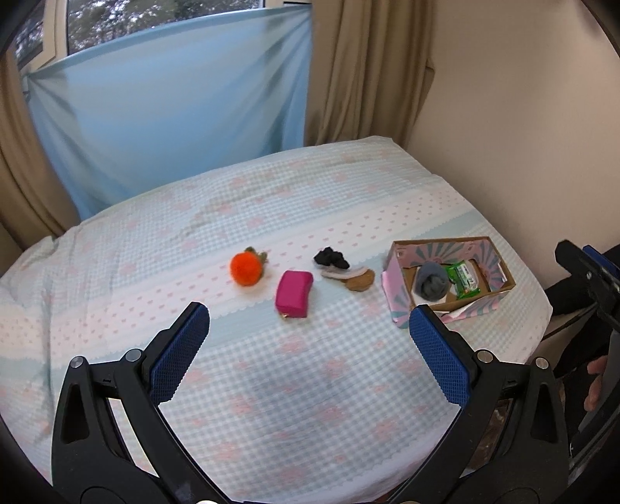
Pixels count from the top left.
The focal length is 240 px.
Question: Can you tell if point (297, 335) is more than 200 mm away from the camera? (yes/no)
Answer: yes

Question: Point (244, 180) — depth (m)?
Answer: 0.747 m

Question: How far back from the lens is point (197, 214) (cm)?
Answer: 66.6 cm

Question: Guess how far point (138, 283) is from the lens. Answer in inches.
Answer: 19.7 in

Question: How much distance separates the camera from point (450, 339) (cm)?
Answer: 7.7 cm

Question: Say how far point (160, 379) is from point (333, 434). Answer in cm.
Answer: 40.4 cm

